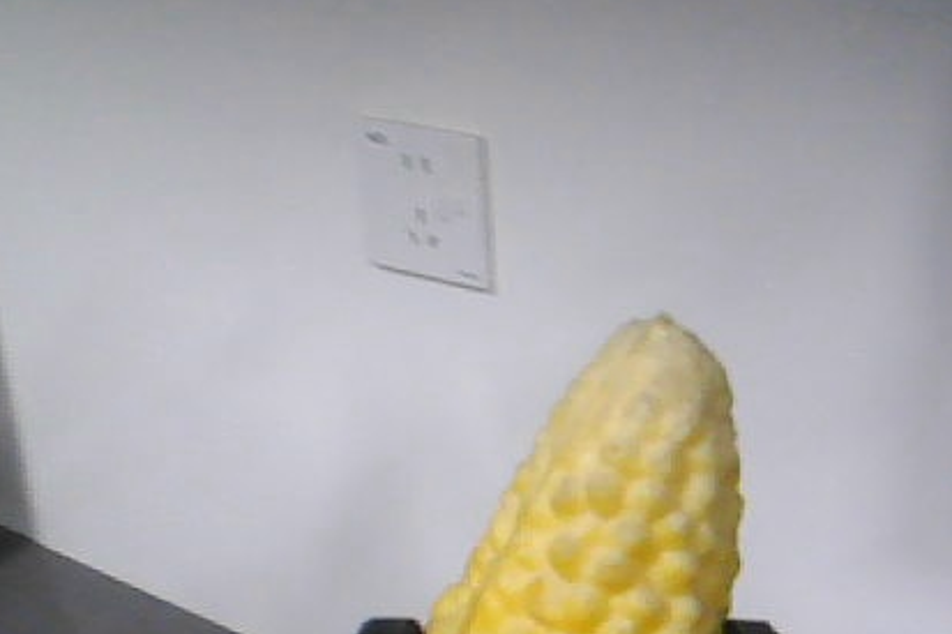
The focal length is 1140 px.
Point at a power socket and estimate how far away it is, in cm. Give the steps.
Pixel: (425, 190)
Edges: (420, 125), (428, 277)
Size in the image = √((428 - 420)² + (277 - 125)²) = 152 px
Actual size ≈ 8.9 cm
Distance = focal length · actual size / size in the image = 1140 · 8.9 / 152 = 66.8 cm
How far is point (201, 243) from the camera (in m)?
0.775
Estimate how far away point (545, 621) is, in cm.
10.2
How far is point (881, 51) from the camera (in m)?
0.494
